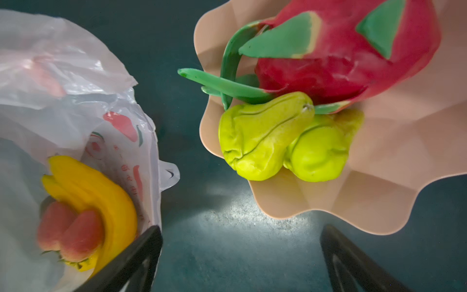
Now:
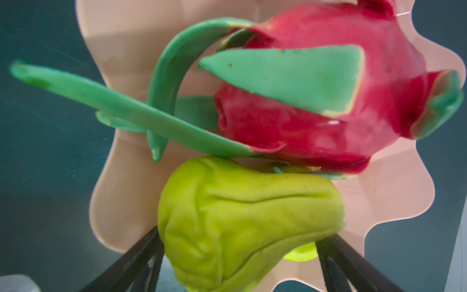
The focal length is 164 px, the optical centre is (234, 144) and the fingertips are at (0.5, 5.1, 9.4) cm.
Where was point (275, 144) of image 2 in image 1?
[281, 86]
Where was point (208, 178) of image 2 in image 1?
[241, 108]
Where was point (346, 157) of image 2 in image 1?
[340, 89]
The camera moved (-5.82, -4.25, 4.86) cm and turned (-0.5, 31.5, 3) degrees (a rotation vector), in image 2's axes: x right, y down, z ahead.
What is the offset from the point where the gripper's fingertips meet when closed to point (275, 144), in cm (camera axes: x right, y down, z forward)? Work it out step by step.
Same point in image 1: (281, 86)
Lens distortion: small
Without the rotation = (281, 86) rotated by (0.5, -31.5, -3) degrees = (185, 84)
Shift in x = 185 - 275 = -90 px
Pixels from centre = 185 - 234 = -49 px
Depth = (focal length × move right - pixels from centre × move ahead) / shift = (164 × (-5.82) - (-49) × 4.86) / (-90) = (-954.48 - (-238.14)) / (-90) = -716.34 / (-90) = 8.0 cm
Right of the camera = (x - centre x) × depth / focal length = (275 - 234) × 8.0 / 164 = 2.0 cm
Down from the camera = (y - centre y) × depth / focal length = (144 - 144) × 8.0 / 164 = 0.0 cm
Offset = (right, down, depth) - fingertips = (2.0, 0.0, 8.0) - (0.5, 5.1, 9.4) = (1.5, -5.1, -1.4) cm
Between the fingers? no
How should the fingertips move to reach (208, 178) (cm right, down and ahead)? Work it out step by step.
Same point in image 1: (241, 108)
Lens distortion: small, but non-square pixels can throw off triangulation
Depth ≈ 7.5 cm
Right of the camera ≈ -1.2 cm
Down from the camera ≈ 1.4 cm
Offset = (right, down, depth) - fingertips = (-1.2, 1.4, 7.5) - (0.5, 5.1, 9.4) = (-1.7, -3.7, -1.9) cm
Between the fingers? no
